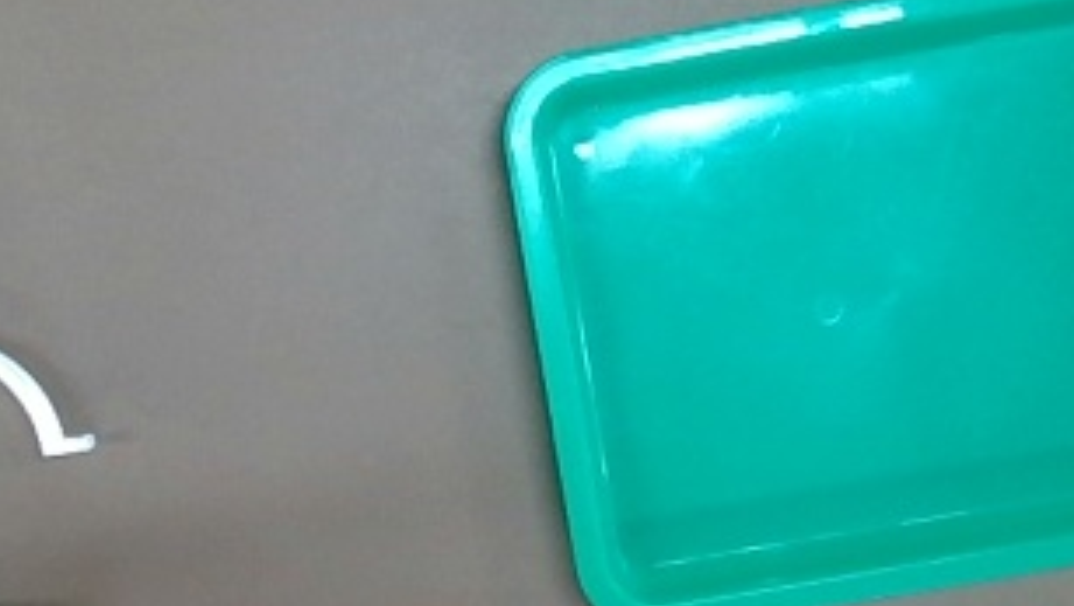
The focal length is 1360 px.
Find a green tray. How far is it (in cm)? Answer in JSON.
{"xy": [911, 288], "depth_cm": 62.4}
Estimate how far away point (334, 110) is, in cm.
62.4
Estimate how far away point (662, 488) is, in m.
0.636
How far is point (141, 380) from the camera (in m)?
0.639
